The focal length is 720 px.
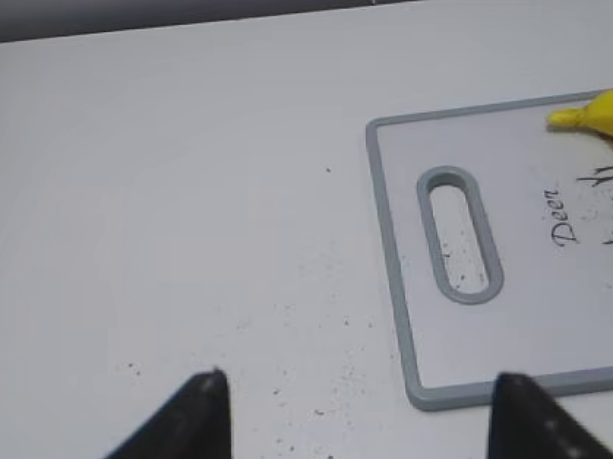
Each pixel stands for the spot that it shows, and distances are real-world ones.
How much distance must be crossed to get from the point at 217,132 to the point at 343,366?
0.224 meters

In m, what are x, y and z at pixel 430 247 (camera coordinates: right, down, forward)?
(0.077, 0.011, 0.439)

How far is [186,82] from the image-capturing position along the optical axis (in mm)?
586

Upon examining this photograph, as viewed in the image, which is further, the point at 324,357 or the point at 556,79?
the point at 556,79

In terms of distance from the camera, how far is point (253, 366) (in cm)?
40.9

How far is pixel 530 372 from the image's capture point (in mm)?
378

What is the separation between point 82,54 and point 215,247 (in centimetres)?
26.0

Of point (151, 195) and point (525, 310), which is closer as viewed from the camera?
point (525, 310)

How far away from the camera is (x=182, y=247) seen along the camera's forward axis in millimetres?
473

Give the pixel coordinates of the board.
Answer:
(547,377)

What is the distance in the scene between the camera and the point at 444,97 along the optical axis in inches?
21.19

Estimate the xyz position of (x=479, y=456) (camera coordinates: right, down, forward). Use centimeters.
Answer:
(8.7, 11.5, 35.9)

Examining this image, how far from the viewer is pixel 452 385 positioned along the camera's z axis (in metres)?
0.378

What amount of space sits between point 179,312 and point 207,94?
0.205 metres

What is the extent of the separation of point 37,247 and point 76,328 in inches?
3.05

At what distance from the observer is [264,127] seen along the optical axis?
539 millimetres

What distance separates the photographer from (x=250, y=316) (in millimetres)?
432

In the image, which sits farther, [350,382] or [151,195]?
[151,195]
